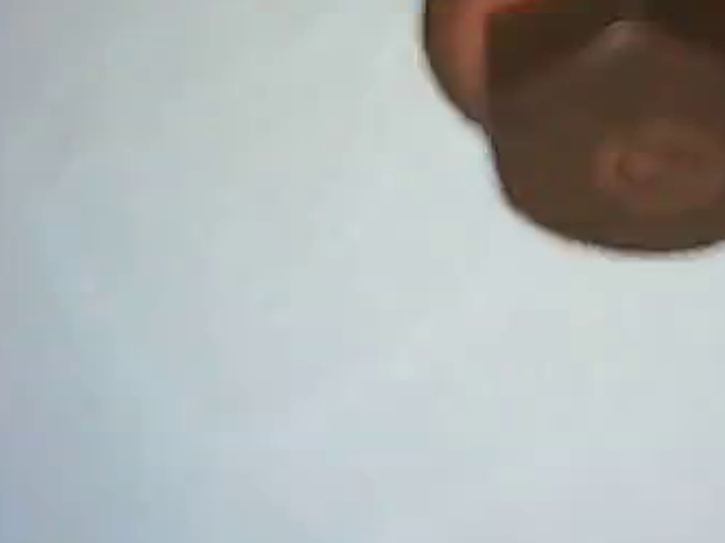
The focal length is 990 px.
Question: Under 70 cm from the camera, the spot at 36,441? True or false?
Answer: True.

Question: Depth estimate for the spot at 1,260, please. (in cm) A rough figure will do. Leave out the unit.
Answer: 29

Question: Depth of the spot at 330,179 from the viewer (cm)? A rough figure will do. Leave out the unit.
Answer: 27

Question: distance camera the spot at 601,267
(in cm) A rough figure will do. Leave out the unit.
Answer: 27

Question: From the camera, how far is the spot at 654,533 (cm)? A rough figure will do. Leave out the unit.
Answer: 28

Question: What's the distance from my viewpoint to the spot at 36,387 (cm)? A rough figure will do. Leave out the unit.
Answer: 30

Question: What's the z-distance of the spot at 236,206 from the camera (cm)? A rough figure will do. Leave out the unit.
Answer: 28

